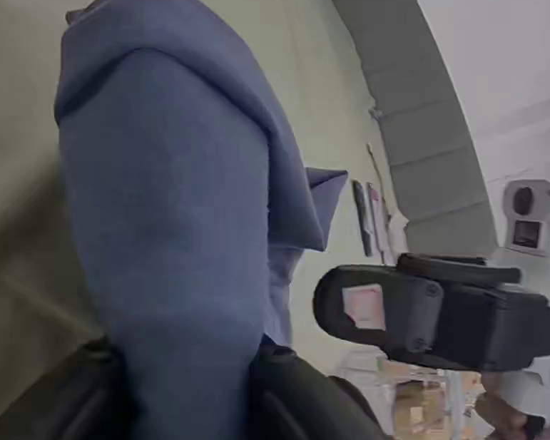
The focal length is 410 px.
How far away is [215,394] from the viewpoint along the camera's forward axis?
0.283 feet

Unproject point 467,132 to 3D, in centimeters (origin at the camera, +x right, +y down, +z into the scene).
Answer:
(58.6, -24.0, 112.4)

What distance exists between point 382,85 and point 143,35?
1249mm

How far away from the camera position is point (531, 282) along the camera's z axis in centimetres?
18.9

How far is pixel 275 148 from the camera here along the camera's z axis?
0.375ft

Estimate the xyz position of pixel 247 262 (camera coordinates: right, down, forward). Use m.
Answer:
(-0.007, 0.011, 0.100)

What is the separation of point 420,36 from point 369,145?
462 mm

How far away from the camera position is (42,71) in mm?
142

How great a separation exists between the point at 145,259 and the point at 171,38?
5.3cm

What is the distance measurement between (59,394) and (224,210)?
0.182ft

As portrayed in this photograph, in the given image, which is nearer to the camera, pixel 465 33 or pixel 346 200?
pixel 346 200

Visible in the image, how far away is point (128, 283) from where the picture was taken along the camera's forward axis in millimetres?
89

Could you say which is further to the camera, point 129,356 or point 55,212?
point 55,212

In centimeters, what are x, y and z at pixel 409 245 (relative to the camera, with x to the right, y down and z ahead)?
(39.8, 8.2, 117.4)

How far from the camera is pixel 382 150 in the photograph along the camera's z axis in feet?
3.85

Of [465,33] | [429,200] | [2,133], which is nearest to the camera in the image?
[2,133]

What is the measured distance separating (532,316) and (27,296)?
21.3 centimetres

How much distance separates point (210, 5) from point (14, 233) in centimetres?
29.3

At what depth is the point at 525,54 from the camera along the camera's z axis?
104.15 inches

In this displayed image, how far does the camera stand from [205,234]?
0.09 metres

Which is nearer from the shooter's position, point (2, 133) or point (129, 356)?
point (129, 356)

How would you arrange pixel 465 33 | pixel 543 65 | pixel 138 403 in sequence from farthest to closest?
pixel 543 65 → pixel 465 33 → pixel 138 403

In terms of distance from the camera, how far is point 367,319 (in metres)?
0.19
